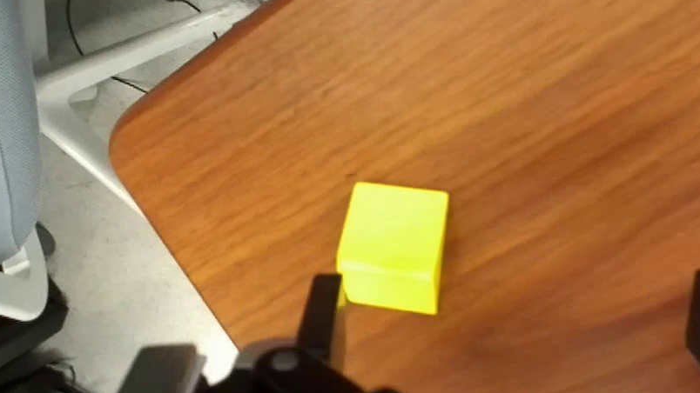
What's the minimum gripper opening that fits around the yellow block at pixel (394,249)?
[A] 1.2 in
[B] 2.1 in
A
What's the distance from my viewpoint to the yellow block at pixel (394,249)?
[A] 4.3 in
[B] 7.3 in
B
